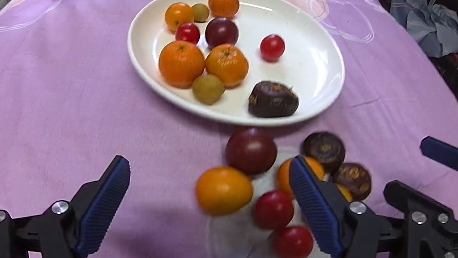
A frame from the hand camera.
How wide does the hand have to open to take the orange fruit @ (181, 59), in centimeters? 4.3 centimeters.
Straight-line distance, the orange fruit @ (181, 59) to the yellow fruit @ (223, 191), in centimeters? 12.0 centimeters.
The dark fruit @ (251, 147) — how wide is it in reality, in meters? 0.040 meters.
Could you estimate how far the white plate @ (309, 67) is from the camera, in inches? 10.9 inches.
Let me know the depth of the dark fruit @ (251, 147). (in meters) 0.171 meters.
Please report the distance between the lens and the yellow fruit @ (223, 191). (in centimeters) 15.2 centimeters.
